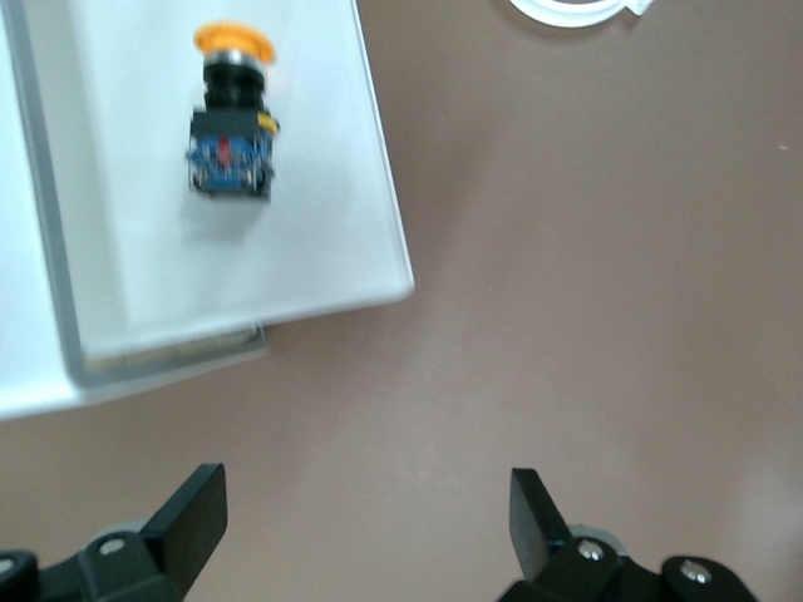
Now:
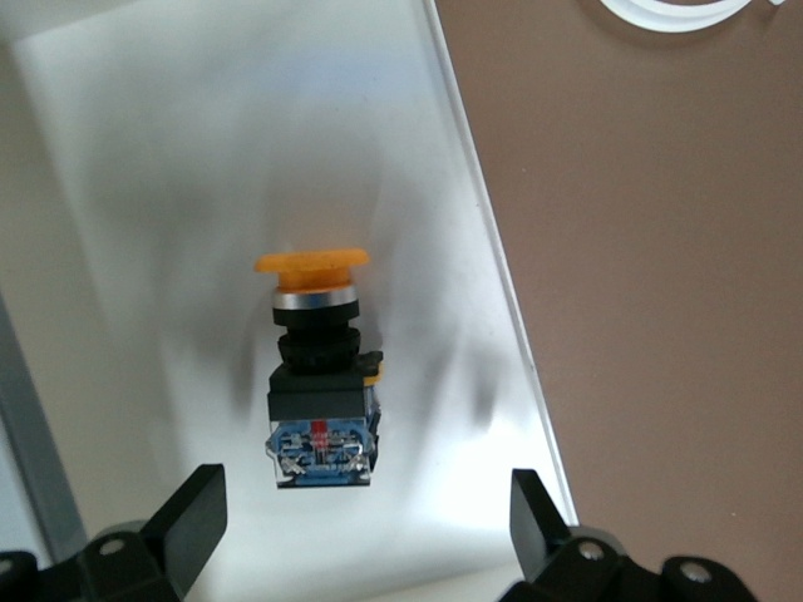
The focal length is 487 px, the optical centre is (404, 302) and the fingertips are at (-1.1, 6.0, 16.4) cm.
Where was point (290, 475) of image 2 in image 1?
[199, 180]
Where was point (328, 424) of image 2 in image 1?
[230, 143]
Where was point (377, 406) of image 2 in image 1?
[270, 157]
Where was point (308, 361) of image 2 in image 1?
[221, 97]
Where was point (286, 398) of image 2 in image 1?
[203, 116]
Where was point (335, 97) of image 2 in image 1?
out of view
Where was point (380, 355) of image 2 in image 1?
[277, 125]
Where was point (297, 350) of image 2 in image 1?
[215, 90]
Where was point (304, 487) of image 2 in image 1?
[208, 194]
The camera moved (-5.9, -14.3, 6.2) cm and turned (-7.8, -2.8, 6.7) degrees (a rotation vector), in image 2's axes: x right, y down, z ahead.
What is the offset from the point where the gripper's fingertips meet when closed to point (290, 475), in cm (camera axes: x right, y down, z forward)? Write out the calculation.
In image 1: (199, 180)
Lens distortion: small
Corrected for the turn = (199, 180) rotated by (7.8, 2.8, -6.7) degrees = (202, 134)
Shift in y = 134 - 475 = -341 px
Pixels from centre = 134 - 302 = -168 px
Depth = (focal length * move down - pixels from centre * move ahead) / shift = (487 * (-14.3) - (-168) * 6.2) / (-341) = (-6964.1 - (-1041.6)) / (-341) = -5922.5 / (-341) = 17.4 cm
Right of the camera = (x - centre x) * depth / focal length = (290 - 404) * 17.4 / 487 = -4.1 cm
Down from the camera = (y - centre y) * depth / focal length = (475 - 302) * 17.4 / 487 = 6.2 cm
Offset = (right, down, depth) - fingertips = (-4.1, 6.2, 17.4) - (-1.1, 6.0, 16.4) = (-3.0, 0.2, 1.0) cm
Is that point where the fingertips would close? maybe
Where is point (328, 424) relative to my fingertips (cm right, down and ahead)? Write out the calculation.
In image 1: (230, 143)
Lens distortion: small
Corrected for the turn = (230, 143) rotated by (7.8, 2.8, -6.7) degrees = (226, 91)
Shift in y = 91 - 424 = -333 px
Pixels from centre = 91 - 302 = -211 px
Depth = (focal length * move down - pixels from centre * move ahead) / shift = (487 * (-14.3) - (-211) * 6.2) / (-333) = (-6964.1 - (-1308.2)) / (-333) = -5655.9 / (-333) = 17.0 cm
Right of the camera = (x - centre x) * depth / focal length = (328 - 404) * 17.0 / 487 = -2.7 cm
Down from the camera = (y - centre y) * depth / focal length = (424 - 302) * 17.0 / 487 = 4.3 cm
Offset = (right, down, depth) - fingertips = (-2.7, 4.3, 17.0) - (-1.1, 6.0, 16.4) = (-1.6, -1.7, 0.6) cm
Is that point where the fingertips would close? maybe
